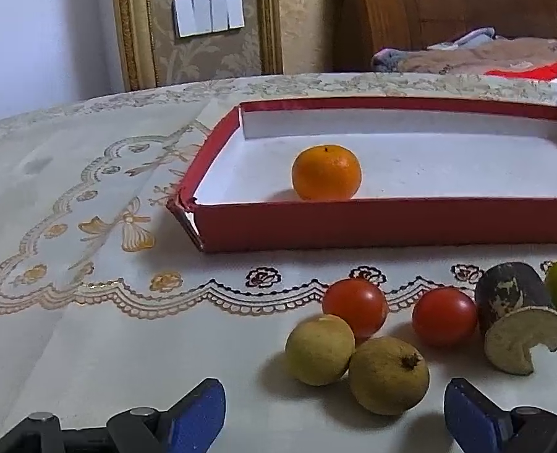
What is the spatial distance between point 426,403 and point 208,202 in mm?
190

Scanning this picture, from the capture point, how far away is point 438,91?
0.574m

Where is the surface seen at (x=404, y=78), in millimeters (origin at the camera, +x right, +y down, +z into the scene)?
(180, -222, 643)

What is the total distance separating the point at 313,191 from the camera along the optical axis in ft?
0.950

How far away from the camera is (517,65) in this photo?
4.159ft

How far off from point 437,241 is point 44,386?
218mm

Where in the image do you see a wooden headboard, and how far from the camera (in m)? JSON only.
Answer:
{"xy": [439, 4], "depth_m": 1.411}

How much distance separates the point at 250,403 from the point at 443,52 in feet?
4.278

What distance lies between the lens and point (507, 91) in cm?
58.8

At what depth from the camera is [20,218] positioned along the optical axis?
34.1 cm

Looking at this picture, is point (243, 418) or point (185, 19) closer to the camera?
point (243, 418)

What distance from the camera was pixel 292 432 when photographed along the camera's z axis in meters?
0.158

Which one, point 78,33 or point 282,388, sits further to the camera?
point 78,33

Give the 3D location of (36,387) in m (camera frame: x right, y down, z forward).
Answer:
(-0.113, 0.069, 0.181)

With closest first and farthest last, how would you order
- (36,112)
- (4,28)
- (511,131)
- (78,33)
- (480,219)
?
(480,219), (511,131), (36,112), (4,28), (78,33)

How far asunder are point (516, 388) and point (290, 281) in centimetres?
12.4

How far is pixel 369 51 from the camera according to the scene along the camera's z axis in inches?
48.11

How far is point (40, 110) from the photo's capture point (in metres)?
0.714
